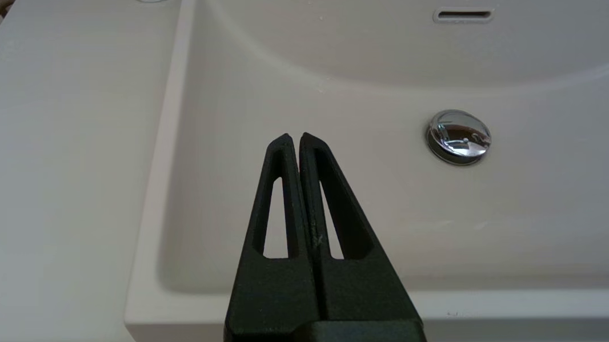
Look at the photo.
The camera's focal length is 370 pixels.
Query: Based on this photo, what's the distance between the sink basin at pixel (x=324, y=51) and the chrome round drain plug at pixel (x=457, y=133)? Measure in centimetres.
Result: Somewhere around 18.4 cm.
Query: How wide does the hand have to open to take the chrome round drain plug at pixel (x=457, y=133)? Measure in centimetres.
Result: roughly 7.1 cm
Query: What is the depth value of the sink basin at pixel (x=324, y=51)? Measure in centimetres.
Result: 45.2 cm.
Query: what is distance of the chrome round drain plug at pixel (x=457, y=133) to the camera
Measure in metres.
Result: Roughly 0.435 m.
